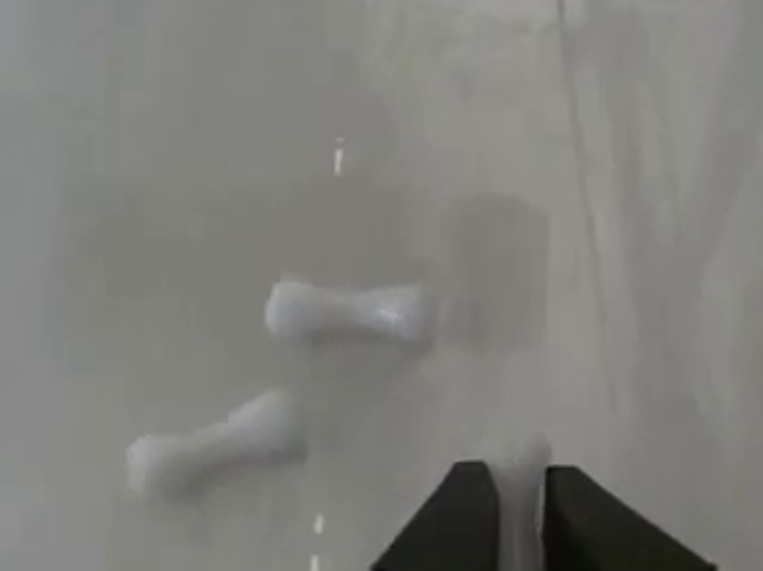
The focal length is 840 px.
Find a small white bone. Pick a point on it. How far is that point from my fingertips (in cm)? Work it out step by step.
Where the fingertips would meet: at (521, 505), depth: about 11.0 cm
Small white bone: at (255, 437), depth: about 12.0 cm
Forward = object depth - fingertip depth = 12.0 - 11.0 = 1.0 cm
Right of the fingertips: about -3.7 cm
Down from the fingertips: about -0.8 cm
Distance = sqrt(forward^2 + right^2 + down^2) = sqrt(1.0^2 + (-3.7)^2 + (-0.8)^2) = 3.9 cm
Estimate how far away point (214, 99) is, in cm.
15.1
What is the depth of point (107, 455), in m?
0.12
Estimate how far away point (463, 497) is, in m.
0.10
